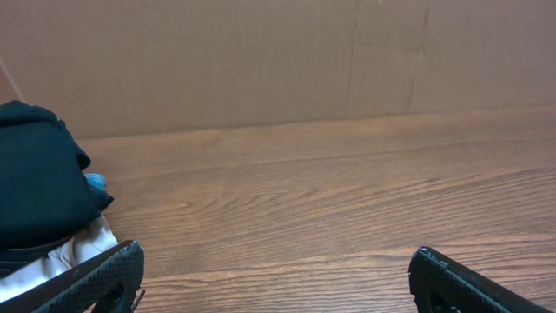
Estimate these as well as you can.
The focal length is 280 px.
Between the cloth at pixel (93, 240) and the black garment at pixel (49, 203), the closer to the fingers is the black garment.
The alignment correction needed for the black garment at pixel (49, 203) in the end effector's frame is 0.188 m to the left and 0.063 m down.
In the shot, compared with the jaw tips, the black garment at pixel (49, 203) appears higher.
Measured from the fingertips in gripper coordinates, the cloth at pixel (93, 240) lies 0.192 m to the left, 0.132 m down and 0.151 m forward.
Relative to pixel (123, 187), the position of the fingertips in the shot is lower.
